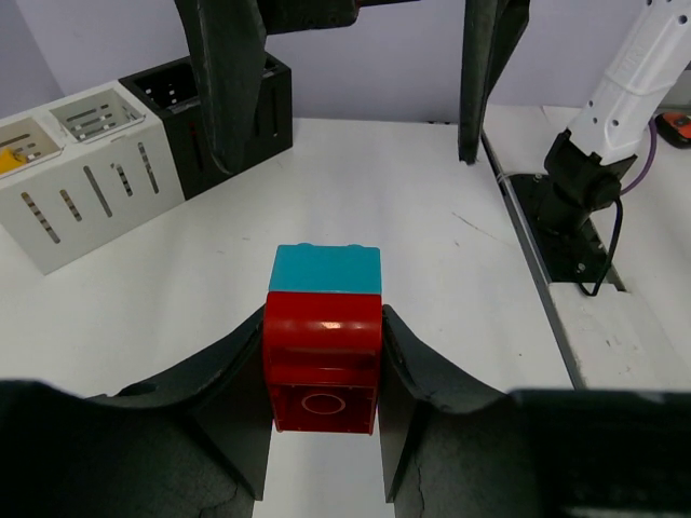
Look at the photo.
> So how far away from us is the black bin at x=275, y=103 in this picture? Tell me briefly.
The black bin at x=275, y=103 has a depth from the camera of 57.7 centimeters.
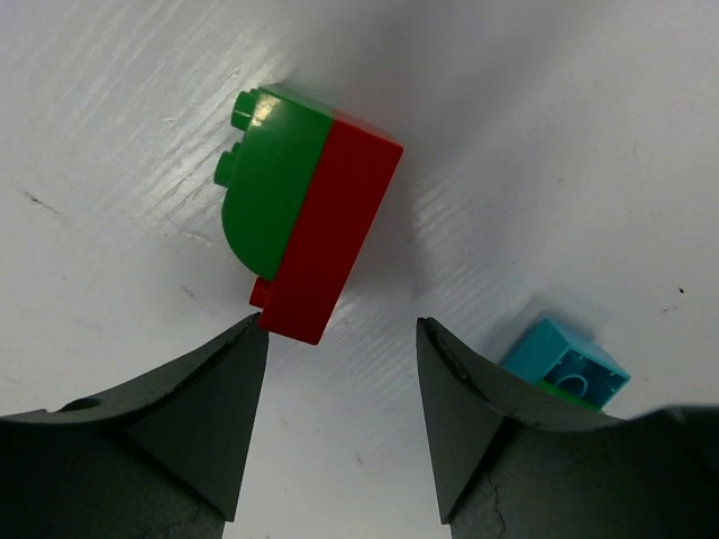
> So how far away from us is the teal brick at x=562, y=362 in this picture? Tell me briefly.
The teal brick at x=562, y=362 has a depth from the camera of 16.0 centimeters.
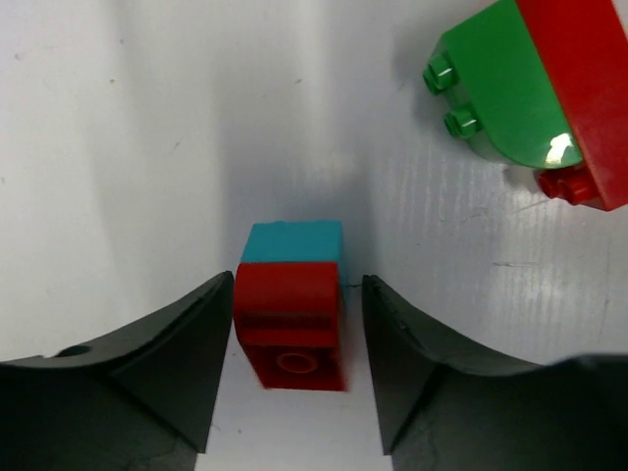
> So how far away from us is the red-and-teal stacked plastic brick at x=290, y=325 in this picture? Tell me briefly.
The red-and-teal stacked plastic brick at x=290, y=325 has a depth from the camera of 11.6 centimeters.
